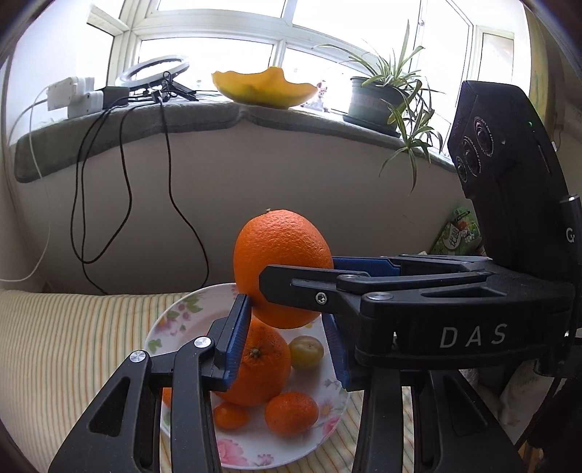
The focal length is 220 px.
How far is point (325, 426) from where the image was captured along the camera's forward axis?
126 mm

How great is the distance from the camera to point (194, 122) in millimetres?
254

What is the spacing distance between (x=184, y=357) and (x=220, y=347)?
0.048 feet

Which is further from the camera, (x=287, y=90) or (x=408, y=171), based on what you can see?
(x=408, y=171)

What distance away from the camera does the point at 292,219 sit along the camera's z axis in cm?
13.0

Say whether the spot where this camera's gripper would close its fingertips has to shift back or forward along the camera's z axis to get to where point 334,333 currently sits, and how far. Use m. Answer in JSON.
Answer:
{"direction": "back", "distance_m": 0.045}

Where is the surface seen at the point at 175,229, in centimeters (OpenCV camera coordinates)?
(-18.4, -2.1, 33.7)

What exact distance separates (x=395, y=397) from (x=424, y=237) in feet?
2.446

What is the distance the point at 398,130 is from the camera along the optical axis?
413 millimetres

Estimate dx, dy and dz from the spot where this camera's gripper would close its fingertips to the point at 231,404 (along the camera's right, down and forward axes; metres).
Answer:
(-0.042, 0.089, 0.003)

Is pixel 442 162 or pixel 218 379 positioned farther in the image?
pixel 442 162

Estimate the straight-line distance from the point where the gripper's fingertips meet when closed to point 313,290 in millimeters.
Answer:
49

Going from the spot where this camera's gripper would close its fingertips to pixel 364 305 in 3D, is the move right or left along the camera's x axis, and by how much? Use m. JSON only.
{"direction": "right", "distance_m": 0.020}

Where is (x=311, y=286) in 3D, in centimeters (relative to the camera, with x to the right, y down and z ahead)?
(1.0, 1.8, 8.7)

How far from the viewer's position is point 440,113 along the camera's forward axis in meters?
1.230

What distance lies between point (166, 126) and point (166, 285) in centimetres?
30.0

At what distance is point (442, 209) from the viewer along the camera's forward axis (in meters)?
0.594

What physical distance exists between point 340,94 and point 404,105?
0.837 meters

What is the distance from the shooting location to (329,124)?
327 millimetres

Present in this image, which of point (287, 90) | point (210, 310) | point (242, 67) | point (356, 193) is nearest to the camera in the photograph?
point (210, 310)

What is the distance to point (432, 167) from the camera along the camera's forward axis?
1.523 ft

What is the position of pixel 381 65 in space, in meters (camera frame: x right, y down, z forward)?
(0.230, -0.431, 0.383)

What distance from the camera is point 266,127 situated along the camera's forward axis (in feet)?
0.967

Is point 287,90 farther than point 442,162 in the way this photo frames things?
No

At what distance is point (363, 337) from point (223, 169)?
312 mm

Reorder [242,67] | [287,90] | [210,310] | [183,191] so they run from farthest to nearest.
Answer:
[242,67], [183,191], [287,90], [210,310]

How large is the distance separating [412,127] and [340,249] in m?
0.321
